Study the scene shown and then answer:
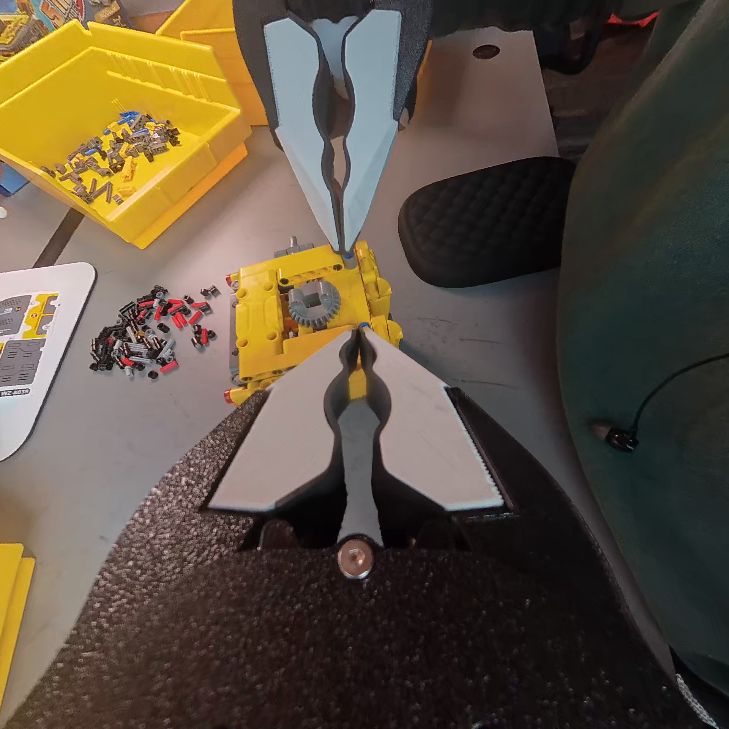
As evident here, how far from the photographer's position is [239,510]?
0.209ft

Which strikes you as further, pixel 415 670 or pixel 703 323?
pixel 703 323

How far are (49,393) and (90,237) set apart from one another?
21.0 cm

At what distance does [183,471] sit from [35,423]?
339 mm

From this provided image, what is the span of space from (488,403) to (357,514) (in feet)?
0.416

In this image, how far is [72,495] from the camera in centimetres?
25.0

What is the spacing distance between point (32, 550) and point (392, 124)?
384 millimetres

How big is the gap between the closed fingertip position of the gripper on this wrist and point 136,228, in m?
0.329

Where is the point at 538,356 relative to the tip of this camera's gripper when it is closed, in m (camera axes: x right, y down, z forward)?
(0.138, 0.008, 0.091)

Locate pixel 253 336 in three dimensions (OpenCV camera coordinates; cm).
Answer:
(-5.9, -1.5, 16.4)

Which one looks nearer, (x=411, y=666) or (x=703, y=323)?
(x=411, y=666)

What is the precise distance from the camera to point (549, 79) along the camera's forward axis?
155.0 centimetres

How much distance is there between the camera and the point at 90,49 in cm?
42.2

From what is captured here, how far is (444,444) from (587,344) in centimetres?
16.4

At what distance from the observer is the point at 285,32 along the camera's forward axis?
0.459ft

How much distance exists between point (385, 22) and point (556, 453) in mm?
259

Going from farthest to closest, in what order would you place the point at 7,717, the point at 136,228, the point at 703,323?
1. the point at 136,228
2. the point at 7,717
3. the point at 703,323

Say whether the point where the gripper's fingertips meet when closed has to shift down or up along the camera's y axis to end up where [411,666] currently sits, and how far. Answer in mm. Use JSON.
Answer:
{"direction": "down", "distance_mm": 55}

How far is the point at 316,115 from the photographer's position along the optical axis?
0.149 meters

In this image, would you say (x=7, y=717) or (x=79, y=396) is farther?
(x=79, y=396)

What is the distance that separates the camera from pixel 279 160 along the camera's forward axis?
1.293 feet

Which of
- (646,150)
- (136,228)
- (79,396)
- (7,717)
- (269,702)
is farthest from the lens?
(136,228)

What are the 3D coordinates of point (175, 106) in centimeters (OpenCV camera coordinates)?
(-25.6, -35.0, 41.5)

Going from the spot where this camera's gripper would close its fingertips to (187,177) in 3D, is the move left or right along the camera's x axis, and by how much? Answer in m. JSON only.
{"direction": "left", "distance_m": 0.198}

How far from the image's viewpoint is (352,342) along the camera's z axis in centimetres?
12.6

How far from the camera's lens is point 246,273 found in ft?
0.597

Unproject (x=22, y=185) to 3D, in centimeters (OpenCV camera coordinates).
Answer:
(-50.2, -26.3, 45.0)
